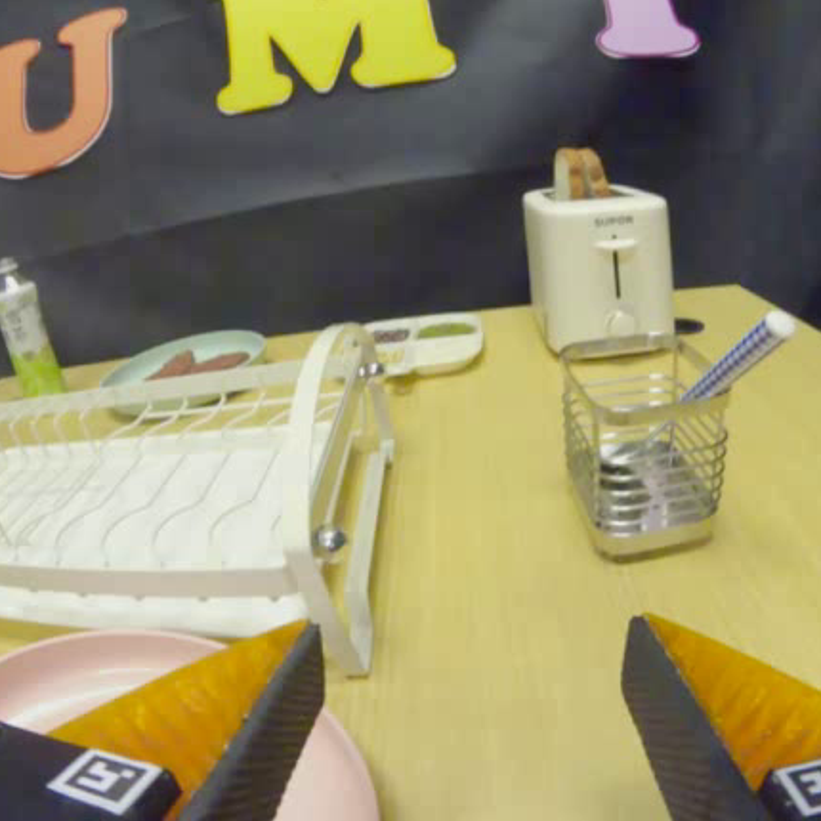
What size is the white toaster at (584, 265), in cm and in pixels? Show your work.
True size ≈ 12.9 cm
Edge pixels: (530, 271), (671, 257)
Size in pixels = sqrt((671 - 530)^2 + (271 - 257)^2) = 142 px
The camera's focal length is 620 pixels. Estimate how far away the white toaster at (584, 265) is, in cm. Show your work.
Depth = focal length * true size / size in pixels = 620 * 12.9 / 142 = 56.3 cm
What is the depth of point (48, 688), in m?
0.214
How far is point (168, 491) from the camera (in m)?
0.414
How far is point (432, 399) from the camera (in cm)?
53.9
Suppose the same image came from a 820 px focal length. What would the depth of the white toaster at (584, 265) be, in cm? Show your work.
Depth = focal length * true size / size in pixels = 820 * 12.9 / 142 = 74.5 cm
